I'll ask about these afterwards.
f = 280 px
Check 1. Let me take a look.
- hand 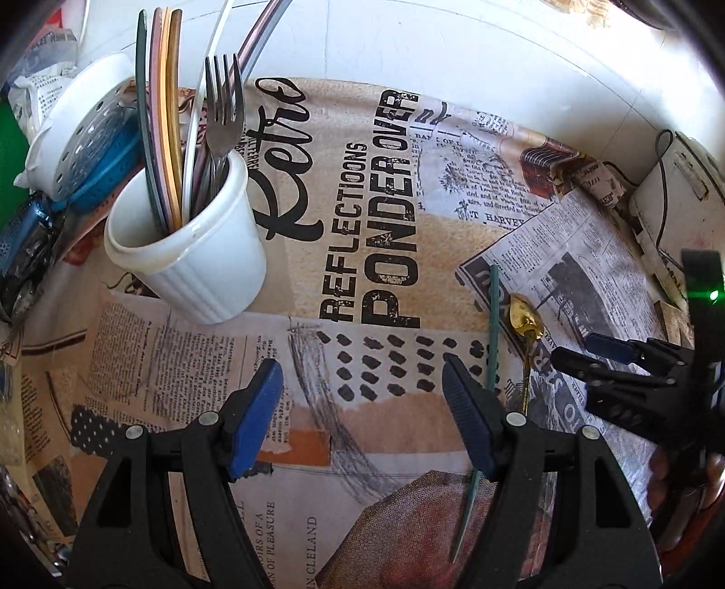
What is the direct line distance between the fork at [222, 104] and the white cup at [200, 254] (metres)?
0.083
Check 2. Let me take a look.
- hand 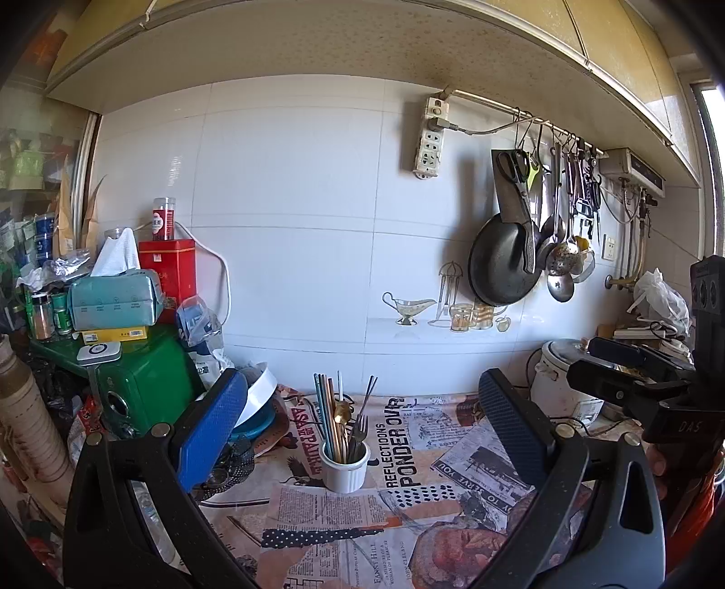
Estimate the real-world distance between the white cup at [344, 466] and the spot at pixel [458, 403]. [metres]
0.438
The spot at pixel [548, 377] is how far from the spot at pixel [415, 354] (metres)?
0.372
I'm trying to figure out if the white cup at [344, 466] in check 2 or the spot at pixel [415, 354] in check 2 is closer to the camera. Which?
white cup at [344, 466] in check 2
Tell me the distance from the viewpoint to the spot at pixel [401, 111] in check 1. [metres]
0.277
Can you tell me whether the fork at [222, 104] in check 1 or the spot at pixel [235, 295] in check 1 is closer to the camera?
fork at [222, 104] in check 1
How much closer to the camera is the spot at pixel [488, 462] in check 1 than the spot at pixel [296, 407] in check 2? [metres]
0.605
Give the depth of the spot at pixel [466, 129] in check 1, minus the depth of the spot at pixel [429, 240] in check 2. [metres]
-0.334
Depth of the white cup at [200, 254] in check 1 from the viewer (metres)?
0.115
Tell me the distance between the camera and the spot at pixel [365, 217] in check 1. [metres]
0.233
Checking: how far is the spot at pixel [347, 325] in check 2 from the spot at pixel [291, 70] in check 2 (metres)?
0.635
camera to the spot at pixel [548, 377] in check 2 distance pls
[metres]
0.587
